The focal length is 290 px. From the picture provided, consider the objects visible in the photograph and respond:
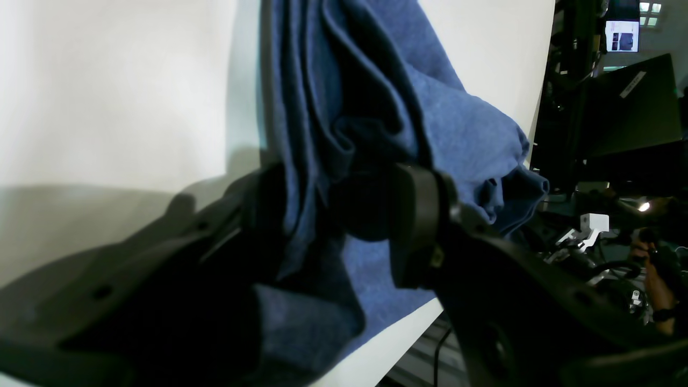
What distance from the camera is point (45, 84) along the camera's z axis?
0.070 m

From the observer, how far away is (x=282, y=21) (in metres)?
0.117

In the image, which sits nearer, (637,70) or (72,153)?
(72,153)

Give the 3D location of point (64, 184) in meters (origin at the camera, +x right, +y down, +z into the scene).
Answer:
(-0.076, -0.003, 0.077)

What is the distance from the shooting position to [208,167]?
0.348 ft

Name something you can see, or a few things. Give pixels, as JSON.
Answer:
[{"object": "lit monitor", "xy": [622, 35]}]

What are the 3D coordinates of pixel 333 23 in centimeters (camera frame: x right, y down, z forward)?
(-0.7, -6.9, 11.6)

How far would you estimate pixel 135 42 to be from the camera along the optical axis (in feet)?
0.272

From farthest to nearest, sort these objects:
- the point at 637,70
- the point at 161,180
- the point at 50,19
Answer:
the point at 637,70, the point at 161,180, the point at 50,19

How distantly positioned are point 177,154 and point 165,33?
37 mm

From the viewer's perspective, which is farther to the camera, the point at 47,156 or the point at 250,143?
the point at 250,143

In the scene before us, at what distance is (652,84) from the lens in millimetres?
755

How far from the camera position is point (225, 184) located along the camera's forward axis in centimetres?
11.2

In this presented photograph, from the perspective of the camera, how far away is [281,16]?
117mm

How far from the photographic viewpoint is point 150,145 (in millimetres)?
91

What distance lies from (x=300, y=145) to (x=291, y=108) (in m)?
0.015
